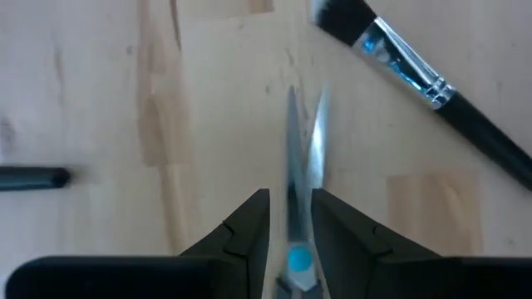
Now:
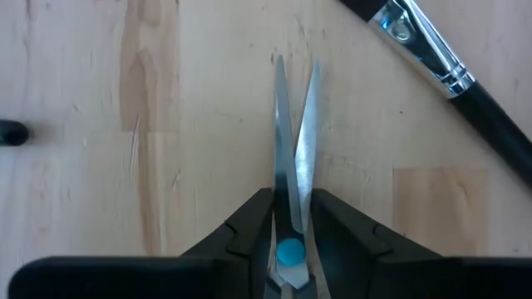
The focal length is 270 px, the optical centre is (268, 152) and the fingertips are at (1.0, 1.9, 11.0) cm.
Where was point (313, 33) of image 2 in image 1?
[302, 61]
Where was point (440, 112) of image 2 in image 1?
[428, 123]
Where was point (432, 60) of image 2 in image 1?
[413, 76]
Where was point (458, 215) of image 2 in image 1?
[451, 213]
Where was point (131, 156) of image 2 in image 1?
[157, 187]
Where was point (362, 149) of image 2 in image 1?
[357, 161]
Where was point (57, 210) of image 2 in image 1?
[98, 235]
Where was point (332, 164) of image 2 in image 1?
[330, 176]
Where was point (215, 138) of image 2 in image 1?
[225, 164]
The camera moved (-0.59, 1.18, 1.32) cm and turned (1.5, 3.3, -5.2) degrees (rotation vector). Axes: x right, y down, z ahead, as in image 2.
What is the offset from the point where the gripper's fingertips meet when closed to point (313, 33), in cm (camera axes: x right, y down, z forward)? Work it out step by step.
Same point in image 1: (302, 61)
Lens distortion: small
With the camera's turn undone = (302, 61) rotated by (-1.5, -3.3, 5.2) degrees = (294, 72)
Disparity in y = 72 − 33 = 39 px
Pixels from centre = 72 − 152 = -80 px
Depth = (focal length × move down − pixels from centre × move ahead) ÷ disparity = (270 × 1.18 − (-80) × 1.32) ÷ 39 = (318.6 − (-105.6)) ÷ 39 = 424.2 ÷ 39 = 10.9 cm
Right of the camera = (x − centre x) × depth ÷ focal length = (313 − 268) × 10.9 ÷ 270 = 1.8 cm
Down from the camera = (y − centre y) × depth ÷ focal length = (33 − 152) × 10.9 ÷ 270 = -4.8 cm
Offset = (right, down, depth) − fingertips = (1.8, -4.8, 10.9) − (1.0, 1.9, 11.0) = (0.8, -6.7, -0.1) cm
Between the fingers? no
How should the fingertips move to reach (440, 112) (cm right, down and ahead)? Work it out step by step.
Same point in image 1: (428, 123)
Lens distortion: small
With the camera's turn undone = (428, 123) rotated by (-1.5, -3.3, 5.2) degrees = (409, 144)
Disparity in y = 144 − 112 = 32 px
Pixels from centre = 144 − 152 = -8 px
Depth = (focal length × move down − pixels from centre × move ahead) ÷ disparity = (270 × 1.18 − (-8) × 1.32) ÷ 32 = (318.6 − (-10.56)) ÷ 32 = 329.16 ÷ 32 = 10.3 cm
Right of the camera = (x − centre x) × depth ÷ focal length = (440 − 268) × 10.3 ÷ 270 = 6.6 cm
Down from the camera = (y − centre y) × depth ÷ focal length = (112 − 152) × 10.3 ÷ 270 = -1.5 cm
Offset = (right, down, depth) − fingertips = (6.6, -1.5, 10.3) − (1.0, 1.9, 11.0) = (5.6, -3.4, -0.7) cm
Between the fingers? no
